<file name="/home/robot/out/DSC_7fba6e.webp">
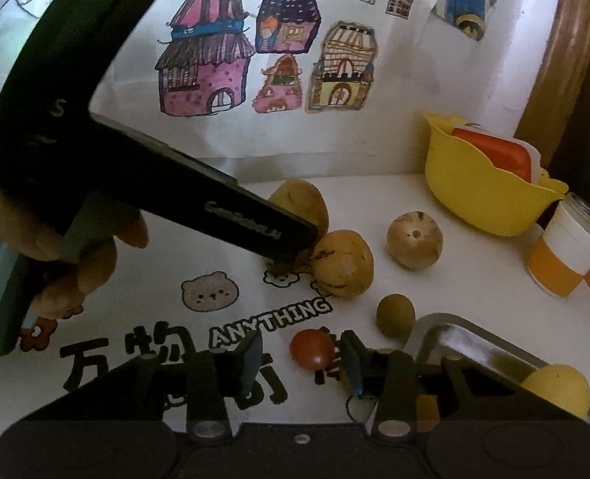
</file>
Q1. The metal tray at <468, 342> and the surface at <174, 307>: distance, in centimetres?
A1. about 20.7 cm

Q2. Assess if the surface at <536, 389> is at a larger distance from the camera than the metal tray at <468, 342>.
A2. no

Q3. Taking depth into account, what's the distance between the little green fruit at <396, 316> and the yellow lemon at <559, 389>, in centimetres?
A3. about 12.1 cm

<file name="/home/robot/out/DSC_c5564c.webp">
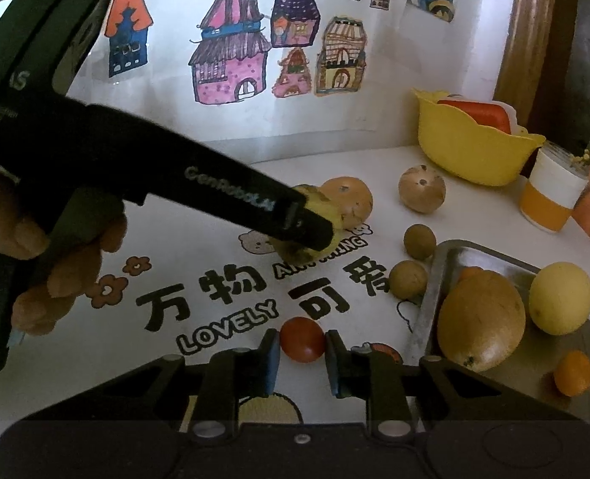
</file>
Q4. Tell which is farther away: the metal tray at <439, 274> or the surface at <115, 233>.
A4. the metal tray at <439, 274>

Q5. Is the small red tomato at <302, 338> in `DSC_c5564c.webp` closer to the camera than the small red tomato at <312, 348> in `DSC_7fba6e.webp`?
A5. yes

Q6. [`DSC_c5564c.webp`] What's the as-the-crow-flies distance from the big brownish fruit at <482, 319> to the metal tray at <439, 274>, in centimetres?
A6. about 7.3 cm

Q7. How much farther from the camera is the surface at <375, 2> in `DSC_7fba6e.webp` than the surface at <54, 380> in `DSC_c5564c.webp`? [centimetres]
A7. 12.0 cm

